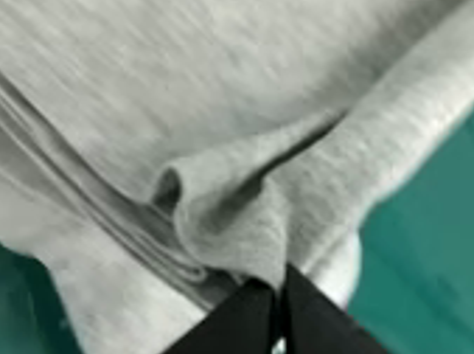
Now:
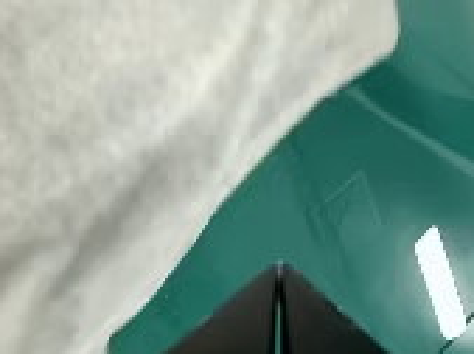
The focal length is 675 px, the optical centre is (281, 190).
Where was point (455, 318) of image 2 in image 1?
out of view
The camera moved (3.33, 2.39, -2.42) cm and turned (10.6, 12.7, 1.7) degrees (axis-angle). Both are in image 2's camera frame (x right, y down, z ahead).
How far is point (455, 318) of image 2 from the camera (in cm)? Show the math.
In image 1: out of view, so can't triangulate
Depth ~ 49.1 cm
